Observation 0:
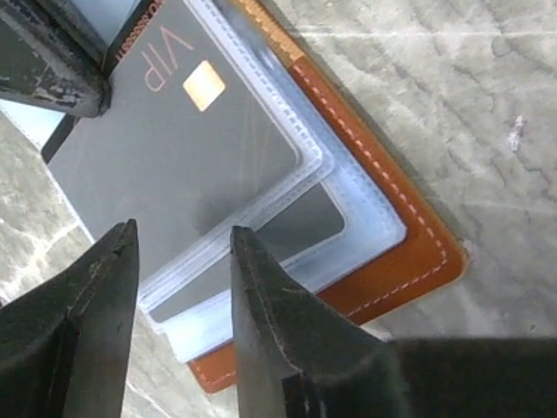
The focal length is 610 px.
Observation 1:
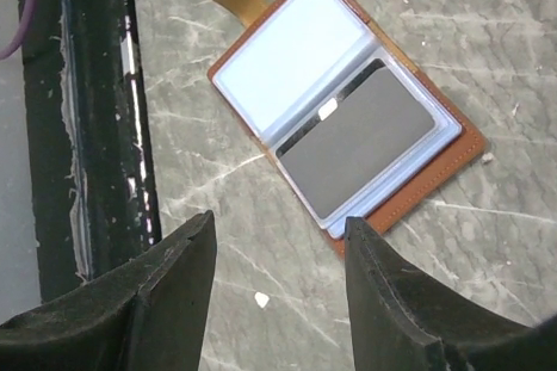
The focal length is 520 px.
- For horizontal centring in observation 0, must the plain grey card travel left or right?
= right
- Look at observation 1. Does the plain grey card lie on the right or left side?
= right
